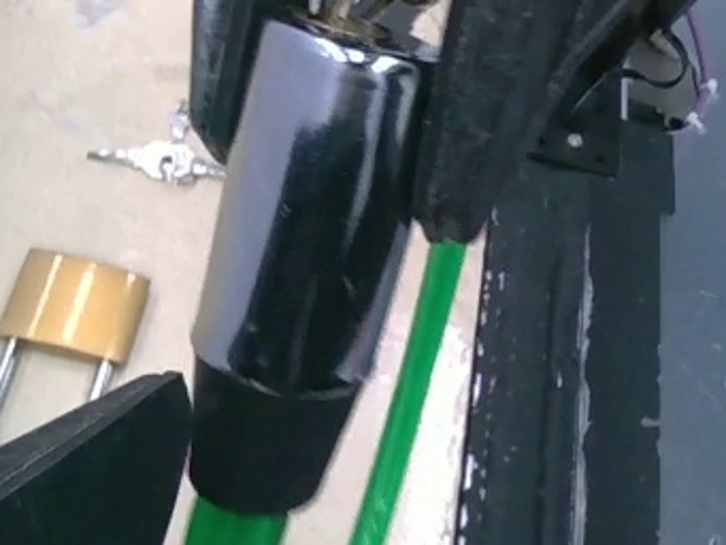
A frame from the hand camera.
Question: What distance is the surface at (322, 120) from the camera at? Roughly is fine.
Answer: 92 millimetres

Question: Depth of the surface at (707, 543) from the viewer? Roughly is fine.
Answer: 480 millimetres

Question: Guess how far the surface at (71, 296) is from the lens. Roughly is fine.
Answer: 450 millimetres

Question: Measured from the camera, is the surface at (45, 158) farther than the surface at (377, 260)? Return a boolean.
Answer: True

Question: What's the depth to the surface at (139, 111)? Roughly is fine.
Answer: 522 millimetres

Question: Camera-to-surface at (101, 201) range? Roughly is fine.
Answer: 494 millimetres

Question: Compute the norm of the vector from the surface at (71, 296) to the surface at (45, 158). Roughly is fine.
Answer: 88 millimetres

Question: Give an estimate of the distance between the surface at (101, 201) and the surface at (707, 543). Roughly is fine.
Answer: 370 millimetres

